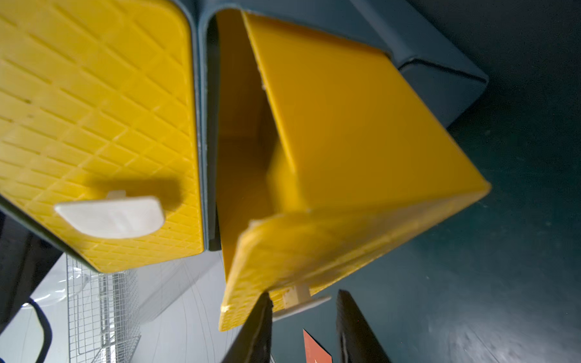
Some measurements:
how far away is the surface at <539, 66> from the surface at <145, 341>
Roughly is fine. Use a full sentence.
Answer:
The estimated distance from the surface at <539, 66> to the surface at <145, 341> is 913 mm.
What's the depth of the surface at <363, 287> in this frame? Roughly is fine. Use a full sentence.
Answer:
The depth of the surface at <363, 287> is 231 mm.
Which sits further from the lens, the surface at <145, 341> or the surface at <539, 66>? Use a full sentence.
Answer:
Measured from the camera, the farther of the surface at <539, 66> and the surface at <145, 341> is the surface at <145, 341>.
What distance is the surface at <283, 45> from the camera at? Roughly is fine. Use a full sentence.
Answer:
From the viewpoint of this photo, the surface at <283, 45> is 64 mm away.
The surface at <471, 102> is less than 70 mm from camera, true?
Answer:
no
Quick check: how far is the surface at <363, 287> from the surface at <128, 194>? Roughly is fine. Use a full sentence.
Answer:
Going straight from the surface at <363, 287> to the surface at <128, 194> covers 224 mm.
